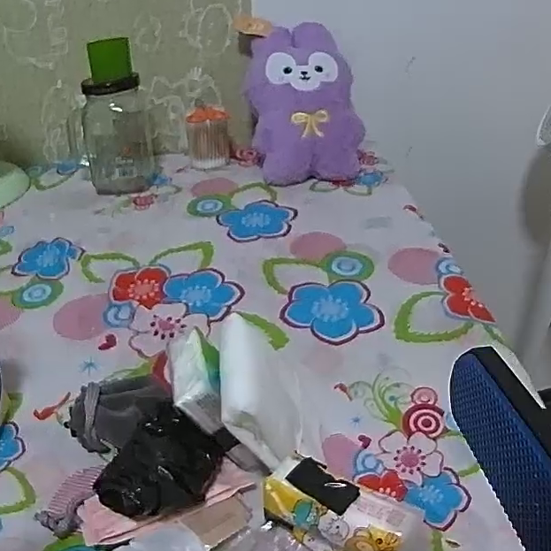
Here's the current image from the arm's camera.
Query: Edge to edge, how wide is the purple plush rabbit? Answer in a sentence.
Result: The real width of the purple plush rabbit is roughly 4.7 inches.
